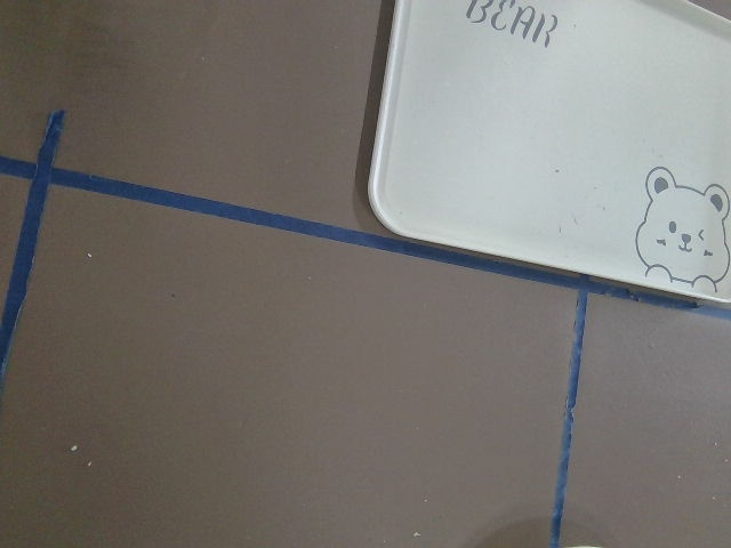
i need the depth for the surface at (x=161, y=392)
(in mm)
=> about 330 millimetres
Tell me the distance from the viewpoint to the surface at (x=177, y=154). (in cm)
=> about 33.9 centimetres
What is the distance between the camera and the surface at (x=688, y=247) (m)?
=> about 0.478 metres
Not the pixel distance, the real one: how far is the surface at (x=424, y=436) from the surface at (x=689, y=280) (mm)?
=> about 287 millimetres
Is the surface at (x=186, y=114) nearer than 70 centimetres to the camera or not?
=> yes
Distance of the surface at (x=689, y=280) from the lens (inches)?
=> about 18.8 inches
